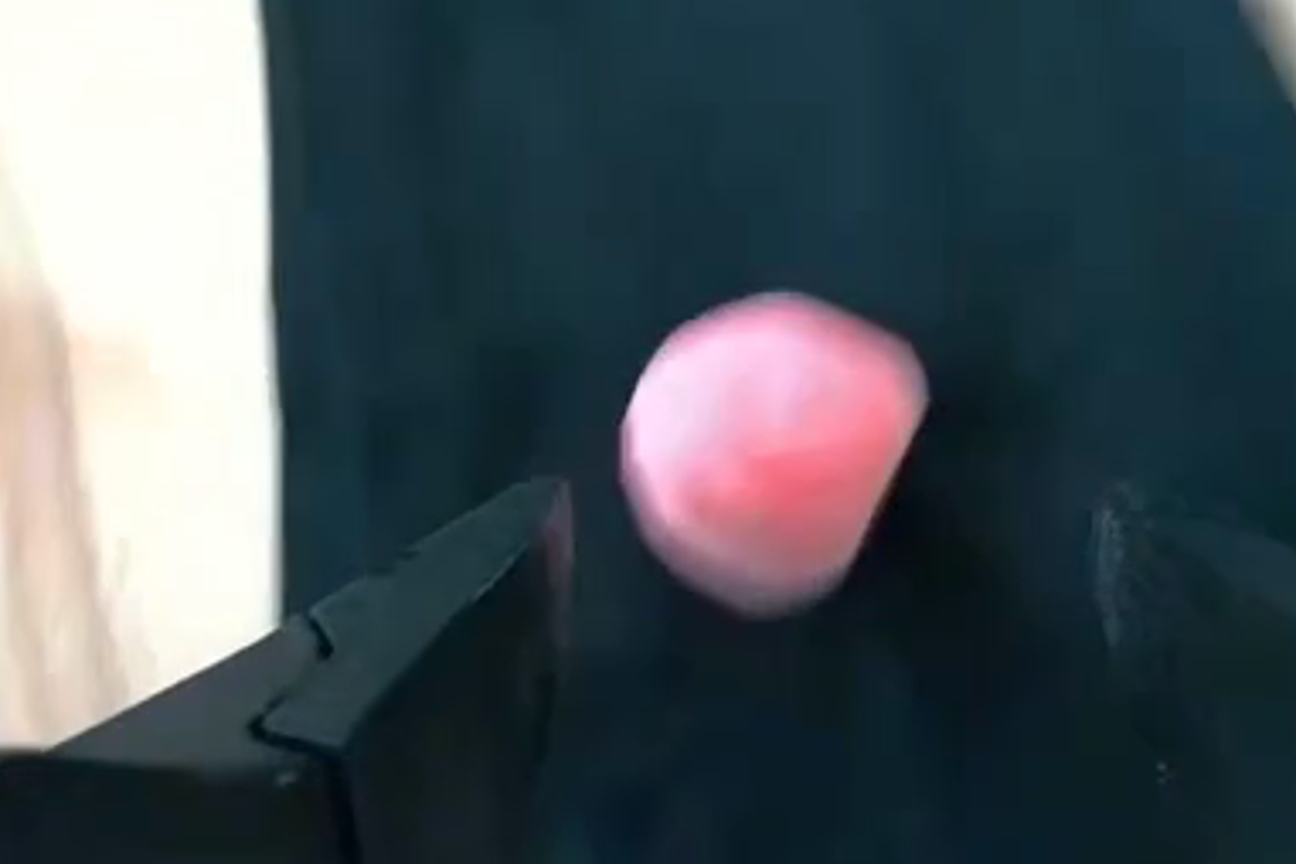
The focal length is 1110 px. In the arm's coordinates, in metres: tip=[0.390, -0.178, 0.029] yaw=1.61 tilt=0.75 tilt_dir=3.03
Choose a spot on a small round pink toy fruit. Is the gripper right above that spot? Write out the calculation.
Small round pink toy fruit: pixel (773, 413)
Going straight down, the gripper lands at: (821, 570)
Error right in the picture ≈ -0.006 m
Error up in the picture ≈ 0.016 m
Picture right, in the arm's axes = (cos(yaw), sin(yaw)) = (cos(1.61), sin(1.61)) = (-0.039, 0.999)
Picture up, in the arm's axes = (-sin(yaw), cos(yaw)) = (-0.999, -0.039)
Move = error right * picture right + error up * picture up = -0.006 * (-0.039, 0.999) + 0.016 * (-0.999, -0.039) = (-0.016, -0.007) m
New position = tip + move = (0.390, -0.178) + (-0.016, -0.007) = (0.374, -0.185) m
Distance to move = sqrt((-0.016)^2 + (-0.007)^2) = 0.017 m
Lined up (within 0.02 m)? 0.017 < 0.02, so yes
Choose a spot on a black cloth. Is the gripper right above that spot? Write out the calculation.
Black cloth: pixel (753, 11)
Going straight down, the gripper lands at: (821, 570)
Error right in the picture ≈ -0.006 m
Error up in the picture ≈ 0.089 m
Picture right, in the arm's axes = (cos(yaw), sin(yaw)) = (cos(1.61), sin(1.61)) = (-0.039, 0.999)
Picture up, in the arm's axes = (-sin(yaw), cos(yaw)) = (-0.999, -0.039)
Move = error right * picture right + error up * picture up = -0.006 * (-0.039, 0.999) + 0.089 * (-0.999, -0.039) = (-0.089, -0.009) m
New position = tip + move = (0.390, -0.178) + (-0.089, -0.009) = (0.301, -0.187) m
Distance to move = sqrt((-0.089)^2 + (-0.009)^2) = 0.089 m
Lined up (within 0.02 m)? 0.089 >= 0.02, so no
